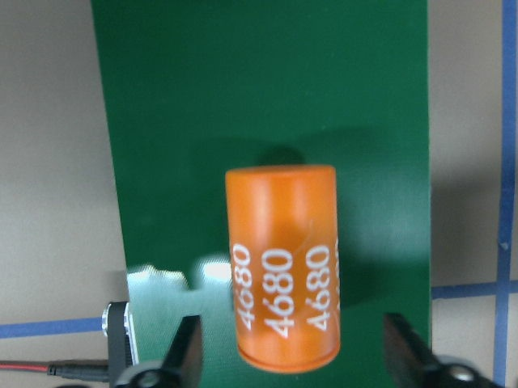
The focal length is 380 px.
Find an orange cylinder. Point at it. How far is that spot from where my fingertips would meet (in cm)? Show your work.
Where the fingertips would meet: pixel (290, 329), depth ≈ 16.0 cm
Orange cylinder: pixel (281, 206), depth ≈ 13.9 cm
Forward = object depth - fingertip depth = 13.9 - 16.0 = -2.1 cm
Right of the fingertips ≈ -0.5 cm
Down from the fingertips ≈ -5.3 cm
Straight-line distance = √(forward² + right² + down²) = √((-2.1)² + (-0.5)² + (-5.3)²) = 5.7 cm
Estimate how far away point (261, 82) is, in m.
0.167
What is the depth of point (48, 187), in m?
0.244
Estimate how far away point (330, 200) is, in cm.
14.8
